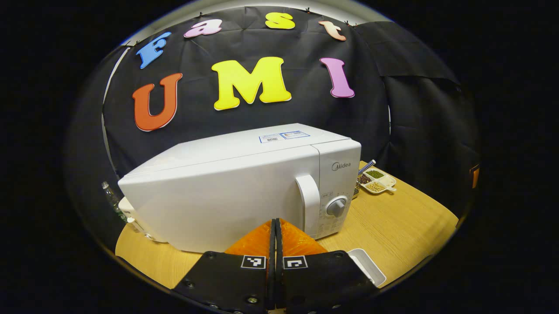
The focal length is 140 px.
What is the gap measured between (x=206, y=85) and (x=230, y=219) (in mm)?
610

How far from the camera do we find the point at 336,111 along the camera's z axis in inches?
25.18

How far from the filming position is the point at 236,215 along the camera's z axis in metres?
0.168

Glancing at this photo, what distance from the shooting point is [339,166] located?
0.172 m

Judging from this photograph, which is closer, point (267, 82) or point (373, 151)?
point (267, 82)

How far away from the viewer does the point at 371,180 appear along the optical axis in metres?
0.423

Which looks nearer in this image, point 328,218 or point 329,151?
point 329,151

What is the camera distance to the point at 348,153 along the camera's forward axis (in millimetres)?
167

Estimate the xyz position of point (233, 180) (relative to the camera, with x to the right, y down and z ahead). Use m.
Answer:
(-0.049, 0.027, 0.147)

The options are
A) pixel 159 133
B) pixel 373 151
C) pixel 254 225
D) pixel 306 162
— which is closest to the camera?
pixel 306 162

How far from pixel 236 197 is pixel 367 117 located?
32.42 inches

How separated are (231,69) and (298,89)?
1.103 ft

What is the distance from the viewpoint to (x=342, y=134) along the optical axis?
0.678 m

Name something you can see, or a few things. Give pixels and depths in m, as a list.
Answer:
- round grey dial (337, 207): 0.195 m
- curved white handle (308, 209): 0.148 m

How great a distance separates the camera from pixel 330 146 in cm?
16.5

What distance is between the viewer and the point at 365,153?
2.353 feet

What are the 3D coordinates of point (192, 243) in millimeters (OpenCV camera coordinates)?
(-161, 179, 179)

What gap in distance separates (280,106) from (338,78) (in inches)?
15.05
